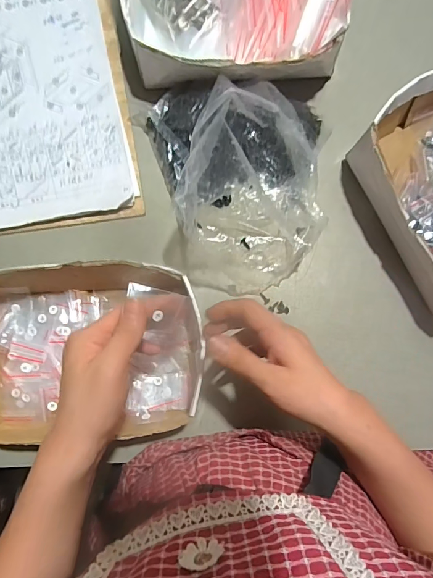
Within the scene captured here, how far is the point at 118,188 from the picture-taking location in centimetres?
46.4

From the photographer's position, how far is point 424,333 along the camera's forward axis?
0.444m

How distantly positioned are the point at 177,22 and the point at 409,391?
51.0 cm

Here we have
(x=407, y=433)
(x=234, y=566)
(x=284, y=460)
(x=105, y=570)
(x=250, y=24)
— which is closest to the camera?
(x=234, y=566)

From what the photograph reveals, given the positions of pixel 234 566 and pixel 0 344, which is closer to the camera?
pixel 234 566

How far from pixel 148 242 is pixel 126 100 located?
0.546 ft

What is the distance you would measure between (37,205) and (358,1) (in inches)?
18.57

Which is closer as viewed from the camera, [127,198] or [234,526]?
[234,526]

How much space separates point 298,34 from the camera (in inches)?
17.07

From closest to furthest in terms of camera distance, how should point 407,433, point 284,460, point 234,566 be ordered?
point 234,566 → point 284,460 → point 407,433

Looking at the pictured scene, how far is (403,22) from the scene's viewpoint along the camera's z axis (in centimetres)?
52.6

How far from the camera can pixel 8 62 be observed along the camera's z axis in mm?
485

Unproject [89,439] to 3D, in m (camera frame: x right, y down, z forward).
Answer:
(-0.097, 0.121, 0.270)

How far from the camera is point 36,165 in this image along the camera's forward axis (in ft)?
1.536

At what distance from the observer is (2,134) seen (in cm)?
47.3

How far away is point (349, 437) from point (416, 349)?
0.750ft

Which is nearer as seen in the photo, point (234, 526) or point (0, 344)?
point (234, 526)

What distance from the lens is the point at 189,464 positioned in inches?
12.92

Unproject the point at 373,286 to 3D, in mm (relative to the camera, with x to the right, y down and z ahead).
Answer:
(199, 7, 451)

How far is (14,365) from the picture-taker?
1.395 ft

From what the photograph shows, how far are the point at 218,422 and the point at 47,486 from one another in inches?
8.07

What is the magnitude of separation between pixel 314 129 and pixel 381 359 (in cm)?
29.0

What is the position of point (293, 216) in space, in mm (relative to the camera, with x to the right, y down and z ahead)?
(96, -76, 456)
